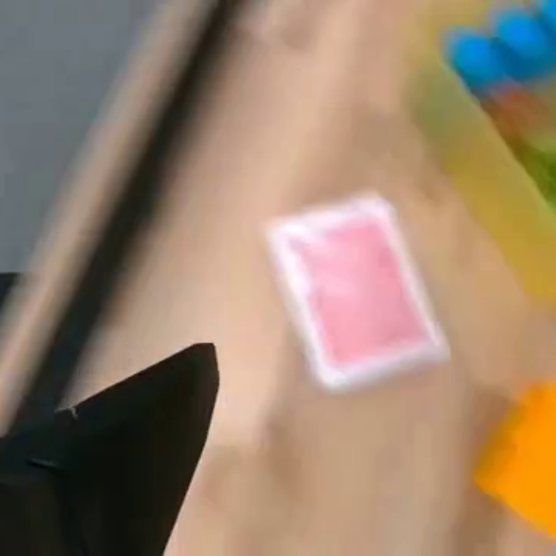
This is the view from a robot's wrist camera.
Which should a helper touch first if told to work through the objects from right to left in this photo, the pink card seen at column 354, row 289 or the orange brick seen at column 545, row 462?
the orange brick
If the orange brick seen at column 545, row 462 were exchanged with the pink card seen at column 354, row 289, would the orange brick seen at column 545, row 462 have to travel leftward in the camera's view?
yes
